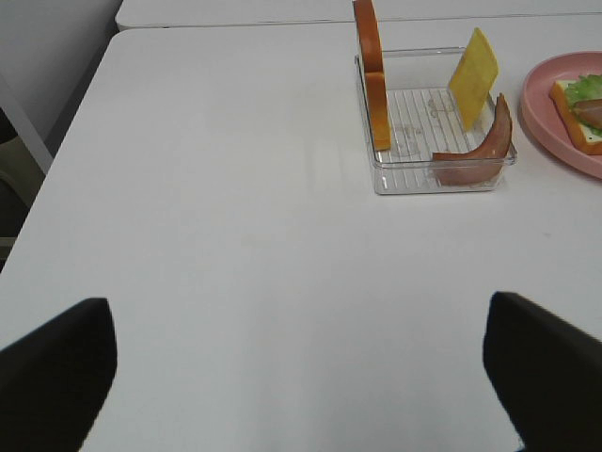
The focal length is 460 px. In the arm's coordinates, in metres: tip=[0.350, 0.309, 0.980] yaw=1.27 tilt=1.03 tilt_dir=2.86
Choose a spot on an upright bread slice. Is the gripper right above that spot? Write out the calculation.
Upright bread slice: at (373, 85)
Spot straight below the gripper: below the image
Error right in the image ~ 0.069 m
Error up in the image ~ 0.315 m
Image right, in the arm's axes = (cos(yaw), sin(yaw)) = (cos(1.27), sin(1.27)) = (0.296, 0.955)
Image up, in the arm's axes = (-sin(yaw), cos(yaw)) = (-0.955, 0.296)
Move = error right * image right + error up * image up = 0.069 * (0.296, 0.955) + 0.315 * (-0.955, 0.296) = (-0.280, 0.159) m
Goal = tip + move = (0.350, 0.309) + (-0.280, 0.159) = (0.070, 0.468) m
Distance to move = sqrt((-0.280)**2 + 0.159**2) = 0.322 m
Lined up (within 0.02 m)? 0.322 >= 0.02, so no
